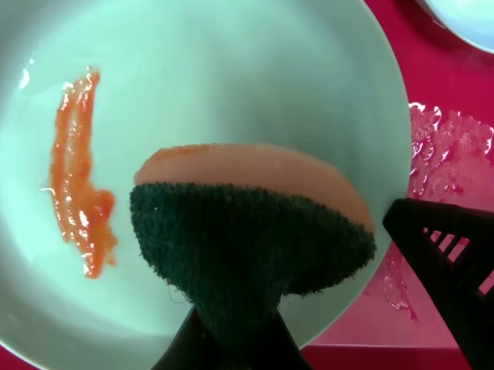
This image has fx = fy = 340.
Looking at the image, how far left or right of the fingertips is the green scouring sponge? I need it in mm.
The side offset from the fingertips to the green scouring sponge works out to 3 mm to the right.
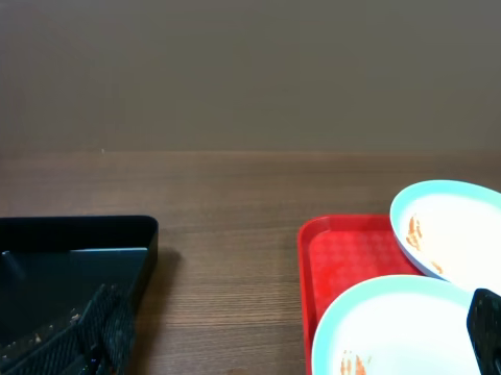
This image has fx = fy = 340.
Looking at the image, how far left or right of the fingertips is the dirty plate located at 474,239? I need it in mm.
The side offset from the fingertips to the dirty plate located at 474,239 works out to 208 mm to the right.
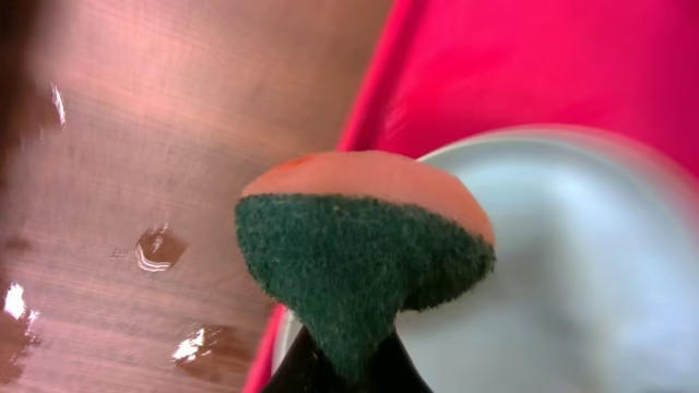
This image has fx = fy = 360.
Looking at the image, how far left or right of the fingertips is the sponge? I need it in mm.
The side offset from the fingertips to the sponge works out to 4 mm to the right.
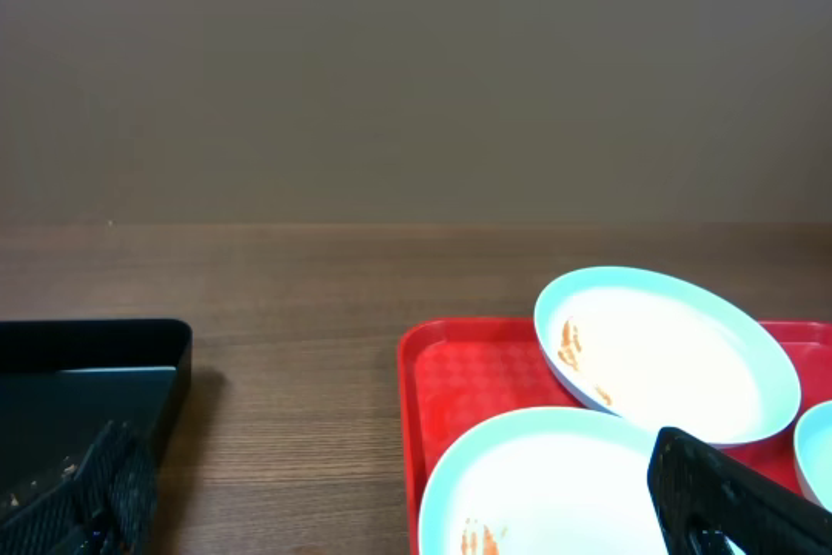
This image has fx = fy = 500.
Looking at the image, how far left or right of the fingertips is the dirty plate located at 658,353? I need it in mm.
The side offset from the fingertips to the dirty plate located at 658,353 works out to 209 mm to the right.
